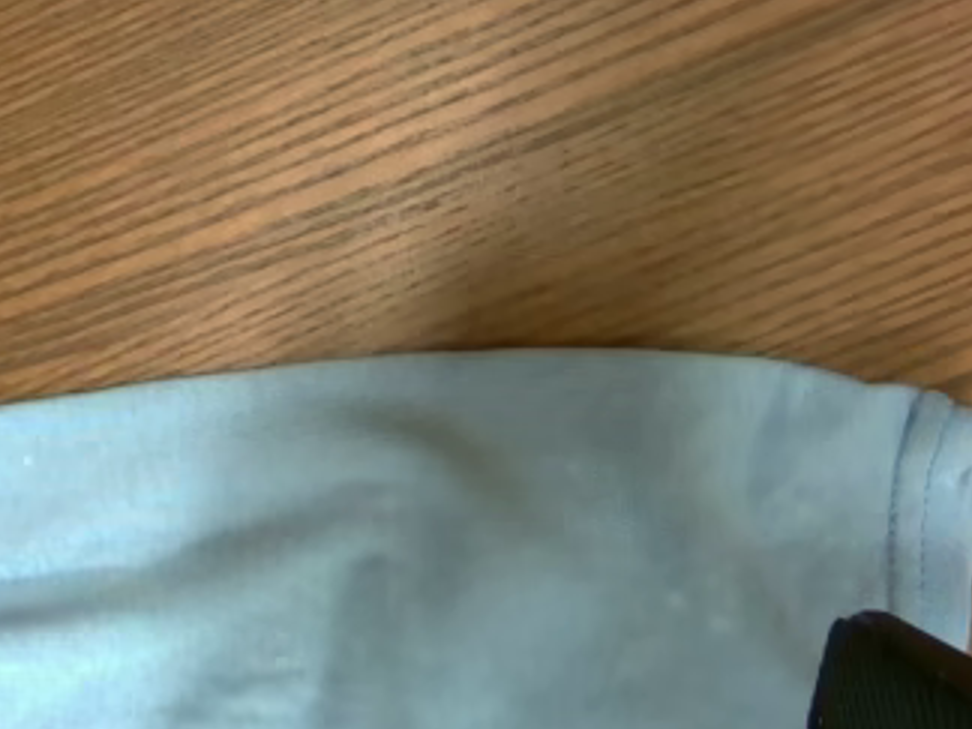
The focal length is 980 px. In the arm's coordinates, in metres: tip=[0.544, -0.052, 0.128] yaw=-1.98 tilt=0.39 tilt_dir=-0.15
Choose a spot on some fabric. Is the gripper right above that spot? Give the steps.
Fabric: pixel (388, 598)
Spot straight below the gripper: (423, 427)
Gap right in the picture ≈ -0.008 m
Gap up in the picture ≈ -0.040 m
Picture right, in the arm's axes = (cos(yaw), sin(yaw)) = (cos(-1.98), sin(-1.98)) = (-0.398, -0.917)
Picture up, in the arm's axes = (-sin(yaw), cos(yaw)) = (0.917, -0.398)
Move = gap right * picture right + gap up * picture up = -0.008 * (-0.398, -0.917) + (-0.040) * (0.917, -0.398) = (-0.033, 0.023) m
Goal = tip + move = (0.544, -0.052) + (-0.033, 0.023) = (0.511, -0.029) m
Distance to move = sqrt((-0.033)^2 + 0.023^2) = 0.040 m
Lined up (within 0.02 m)? 0.040 >= 0.02, so no
